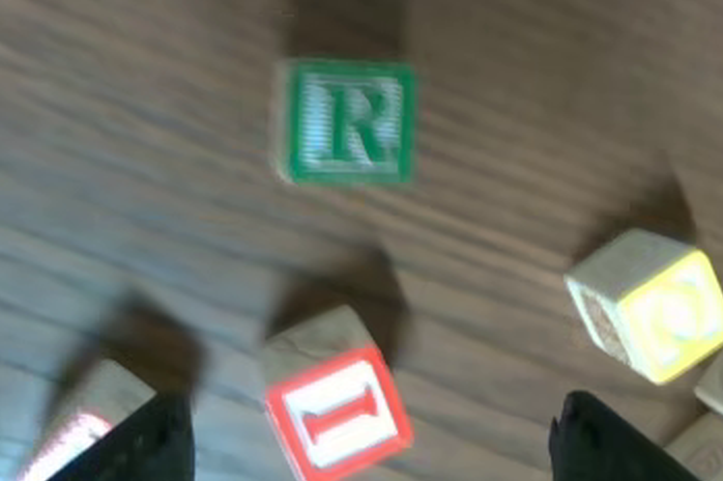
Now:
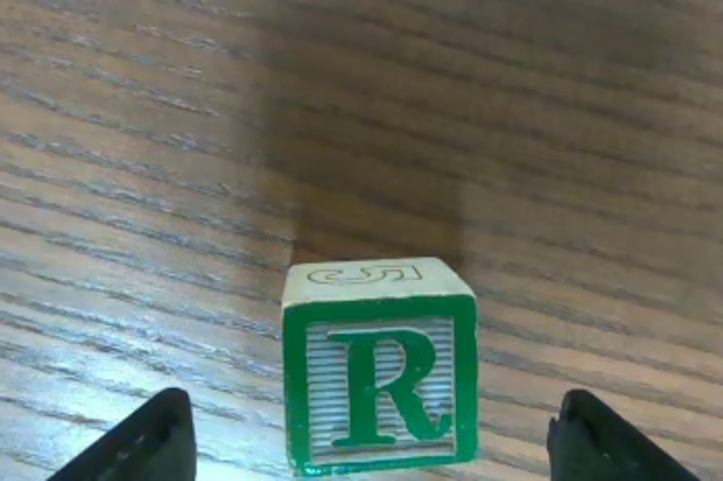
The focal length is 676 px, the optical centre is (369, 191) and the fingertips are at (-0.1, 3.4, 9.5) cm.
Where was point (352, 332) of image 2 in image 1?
[336, 84]
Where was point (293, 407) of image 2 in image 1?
[295, 131]
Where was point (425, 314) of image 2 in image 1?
[384, 77]
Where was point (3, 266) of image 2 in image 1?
[70, 46]
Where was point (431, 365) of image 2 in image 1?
[387, 110]
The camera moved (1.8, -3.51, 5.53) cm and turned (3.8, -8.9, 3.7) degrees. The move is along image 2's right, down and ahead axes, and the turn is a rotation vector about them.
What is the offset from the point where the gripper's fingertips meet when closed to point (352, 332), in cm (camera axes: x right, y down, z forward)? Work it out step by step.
Same point in image 1: (336, 84)
Lens distortion: small
Without the rotation = (336, 84) rotated by (-3.8, 8.9, -3.7) degrees = (436, 128)
Shift in y = 128 - 332 = -204 px
Pixels from centre = 128 - 191 = -63 px
Depth = (focal length * move down - pixels from centre * move ahead) / shift = (676 * (-3.51) - (-63) * 5.53) / (-204) = (-2372.76 - (-348.39)) / (-204) = -2024.37 / (-204) = 9.9 cm
Right of the camera = (x - centre x) * depth / focal length = (352 - 369) * 9.9 / 676 = -0.2 cm
Down from the camera = (y - centre y) * depth / focal length = (332 - 191) * 9.9 / 676 = 2.1 cm
Offset = (right, down, depth) - fingertips = (-0.2, 2.1, 9.9) - (-0.1, 3.4, 9.5) = (-0.1, -1.3, 0.4) cm
Between the fingers? maybe
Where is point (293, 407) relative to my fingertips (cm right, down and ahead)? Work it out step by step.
Same point in image 1: (295, 131)
Lens distortion: small
Without the rotation = (295, 131) rotated by (-3.8, 8.9, -3.7) degrees = (398, 178)
Shift in y = 178 - 407 = -229 px
Pixels from centre = 178 - 191 = -13 px
Depth = (focal length * move down - pixels from centre * move ahead) / shift = (676 * (-3.51) - (-13) * 5.53) / (-229) = (-2372.76 - (-71.89)) / (-229) = -2300.87 / (-229) = 10.0 cm
Right of the camera = (x - centre x) * depth / focal length = (293 - 369) * 10.0 / 676 = -1.1 cm
Down from the camera = (y - centre y) * depth / focal length = (407 - 191) * 10.0 / 676 = 3.2 cm
Offset = (right, down, depth) - fingertips = (-1.1, 3.2, 10.0) - (-0.1, 3.4, 9.5) = (-1.0, -0.2, 0.5) cm
Between the fingers? yes
